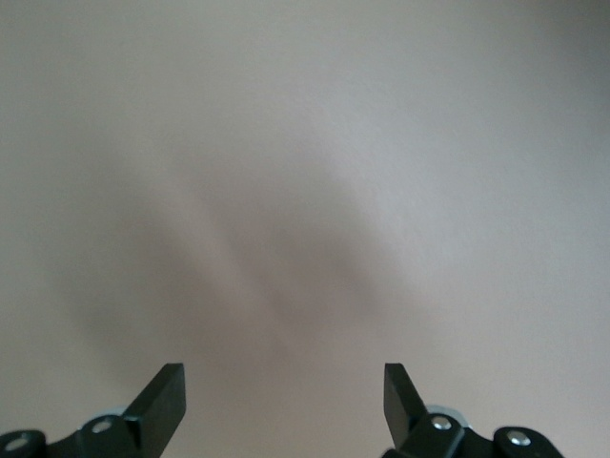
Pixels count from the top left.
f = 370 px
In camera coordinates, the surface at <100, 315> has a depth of 11 inches.
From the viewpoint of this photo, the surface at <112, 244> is 11 inches away.
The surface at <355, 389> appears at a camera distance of 11 inches.
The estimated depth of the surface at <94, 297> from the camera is 11 inches.
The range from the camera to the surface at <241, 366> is 11 inches.
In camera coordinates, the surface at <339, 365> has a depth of 11 inches.
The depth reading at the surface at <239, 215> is 11 inches.
